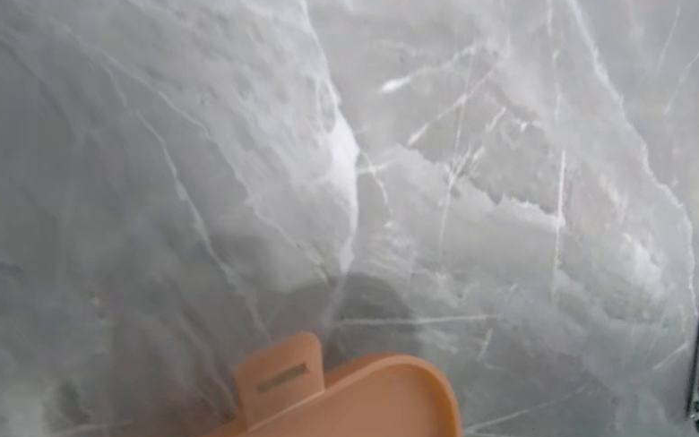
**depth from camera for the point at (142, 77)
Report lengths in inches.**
5.2 in

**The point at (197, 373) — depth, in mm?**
137 mm

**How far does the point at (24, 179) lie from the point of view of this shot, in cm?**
11.4 cm

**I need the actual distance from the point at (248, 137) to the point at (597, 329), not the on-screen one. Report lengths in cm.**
16.6 cm

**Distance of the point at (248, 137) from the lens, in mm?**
147 mm

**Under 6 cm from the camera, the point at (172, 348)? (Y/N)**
N

